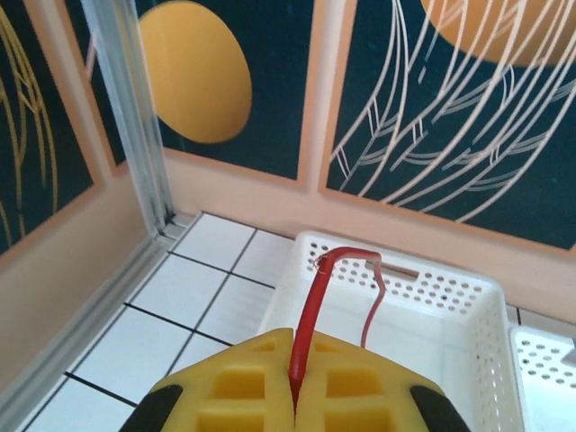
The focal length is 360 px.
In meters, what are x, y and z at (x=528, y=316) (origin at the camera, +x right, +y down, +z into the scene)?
(0.336, 0.136, 0.488)

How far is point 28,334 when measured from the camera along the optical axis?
420mm

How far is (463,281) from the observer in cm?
43.0

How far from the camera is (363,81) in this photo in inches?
15.15

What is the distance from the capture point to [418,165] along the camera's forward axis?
425mm

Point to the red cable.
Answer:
(311, 306)

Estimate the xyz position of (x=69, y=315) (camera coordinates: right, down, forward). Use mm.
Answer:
(-285, 128, 465)

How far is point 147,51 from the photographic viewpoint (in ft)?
1.469

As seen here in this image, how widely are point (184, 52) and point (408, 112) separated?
0.908 ft

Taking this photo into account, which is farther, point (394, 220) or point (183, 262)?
point (183, 262)

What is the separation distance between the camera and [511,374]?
34.4 cm

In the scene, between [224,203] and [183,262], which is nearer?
[183,262]

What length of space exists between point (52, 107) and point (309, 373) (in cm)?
44.0

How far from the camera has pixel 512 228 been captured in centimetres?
43.4

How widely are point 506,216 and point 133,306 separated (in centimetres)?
48.3

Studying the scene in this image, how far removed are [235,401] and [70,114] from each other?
455 mm

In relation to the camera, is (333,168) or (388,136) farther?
(333,168)

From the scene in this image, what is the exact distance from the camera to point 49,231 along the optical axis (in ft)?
1.391
